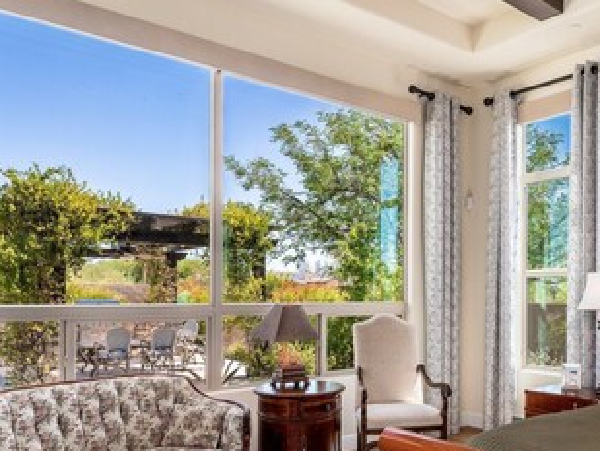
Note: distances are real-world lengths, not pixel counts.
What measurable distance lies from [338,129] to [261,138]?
0.66 metres

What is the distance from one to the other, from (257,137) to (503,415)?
2.82 metres

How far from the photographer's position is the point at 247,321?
14.0ft

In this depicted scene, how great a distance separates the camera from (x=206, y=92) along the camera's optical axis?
431cm

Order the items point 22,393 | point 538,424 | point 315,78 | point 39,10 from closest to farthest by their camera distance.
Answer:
point 538,424 → point 22,393 → point 39,10 → point 315,78

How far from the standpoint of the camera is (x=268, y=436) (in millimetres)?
3558

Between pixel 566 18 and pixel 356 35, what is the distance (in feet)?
4.81

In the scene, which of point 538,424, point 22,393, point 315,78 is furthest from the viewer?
point 315,78

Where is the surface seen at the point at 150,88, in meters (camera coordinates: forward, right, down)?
(4.16, -0.88, -0.83)

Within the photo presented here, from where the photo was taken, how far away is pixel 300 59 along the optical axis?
4.57 metres

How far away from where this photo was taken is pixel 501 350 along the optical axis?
4584mm

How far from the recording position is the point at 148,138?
4.12 m

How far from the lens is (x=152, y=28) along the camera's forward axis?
4041mm

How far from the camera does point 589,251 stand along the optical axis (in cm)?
393

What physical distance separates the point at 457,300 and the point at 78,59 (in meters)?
3.11

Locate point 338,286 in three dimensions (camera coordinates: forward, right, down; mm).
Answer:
(4690, 314, 477)

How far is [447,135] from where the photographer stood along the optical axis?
4982mm

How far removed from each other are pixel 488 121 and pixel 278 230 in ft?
6.97

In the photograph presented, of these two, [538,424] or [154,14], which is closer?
[538,424]

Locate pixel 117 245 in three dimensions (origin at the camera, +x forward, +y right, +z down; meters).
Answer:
(3.93, -1.05, 0.14)

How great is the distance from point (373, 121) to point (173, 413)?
274cm

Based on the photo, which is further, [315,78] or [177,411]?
[315,78]
